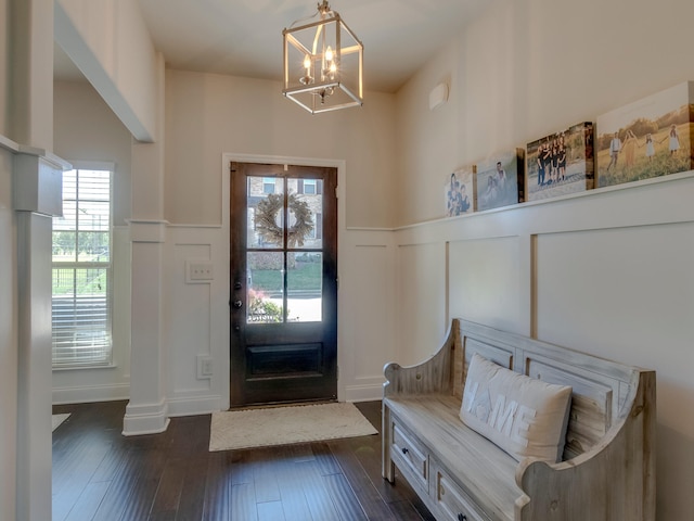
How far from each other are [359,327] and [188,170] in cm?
200

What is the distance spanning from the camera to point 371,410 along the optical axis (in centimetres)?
341

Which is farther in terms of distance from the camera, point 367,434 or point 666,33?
point 367,434

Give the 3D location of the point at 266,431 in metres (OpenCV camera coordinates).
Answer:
(-0.59, 1.25, 2.96)

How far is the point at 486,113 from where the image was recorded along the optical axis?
2.46 metres

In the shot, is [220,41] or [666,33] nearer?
[666,33]

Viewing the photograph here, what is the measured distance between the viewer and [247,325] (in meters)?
3.44

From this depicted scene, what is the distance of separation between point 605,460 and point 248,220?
2.90 meters

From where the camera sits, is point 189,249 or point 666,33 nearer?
point 666,33

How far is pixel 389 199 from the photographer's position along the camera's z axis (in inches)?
150

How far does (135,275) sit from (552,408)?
2813 mm

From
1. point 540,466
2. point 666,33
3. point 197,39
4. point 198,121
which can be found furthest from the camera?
point 198,121

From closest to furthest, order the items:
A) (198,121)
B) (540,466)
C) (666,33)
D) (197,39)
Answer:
(540,466)
(666,33)
(197,39)
(198,121)

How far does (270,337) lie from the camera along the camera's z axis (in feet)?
11.4

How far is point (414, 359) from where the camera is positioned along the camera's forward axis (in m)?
3.39

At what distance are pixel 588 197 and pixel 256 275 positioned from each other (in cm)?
254

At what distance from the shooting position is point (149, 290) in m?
3.02

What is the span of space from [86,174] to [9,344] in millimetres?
2964

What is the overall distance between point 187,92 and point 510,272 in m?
2.87

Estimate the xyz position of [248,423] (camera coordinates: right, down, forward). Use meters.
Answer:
(-0.75, 1.25, 3.10)

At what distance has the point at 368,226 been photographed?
375 cm

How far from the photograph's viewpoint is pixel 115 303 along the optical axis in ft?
11.8

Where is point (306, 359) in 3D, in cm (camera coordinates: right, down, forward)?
(-36, 88, 358)
